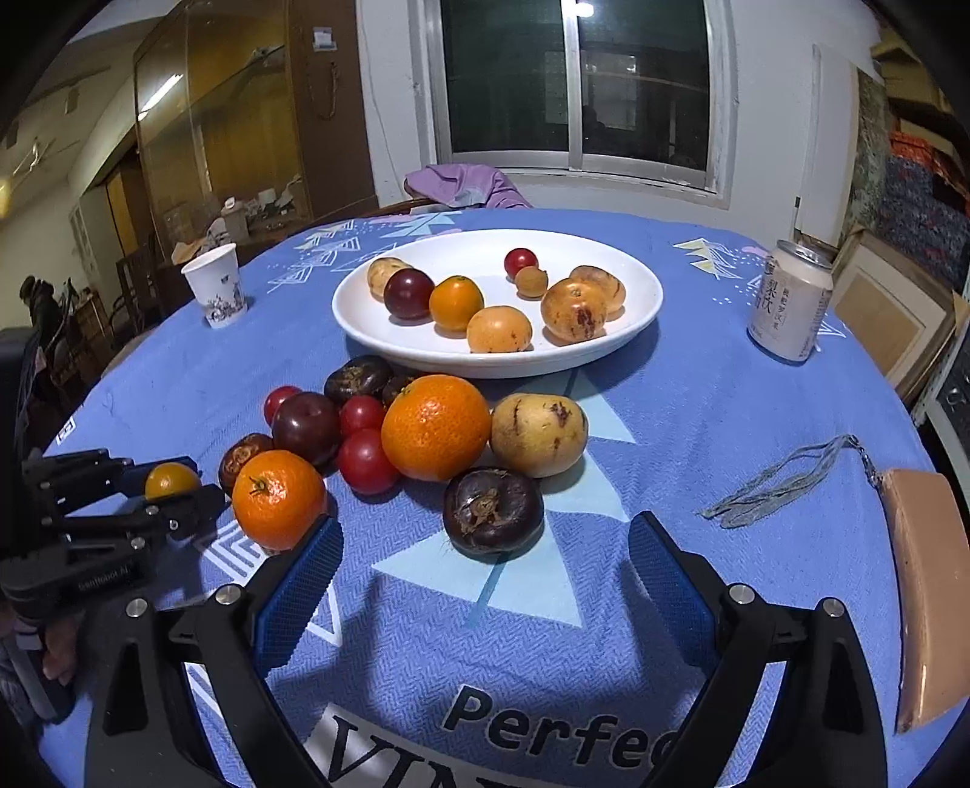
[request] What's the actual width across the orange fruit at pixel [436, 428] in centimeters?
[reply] 5
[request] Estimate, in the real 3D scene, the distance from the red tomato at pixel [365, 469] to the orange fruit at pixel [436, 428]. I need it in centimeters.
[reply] 4
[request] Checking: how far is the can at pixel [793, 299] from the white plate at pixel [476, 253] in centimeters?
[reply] 30
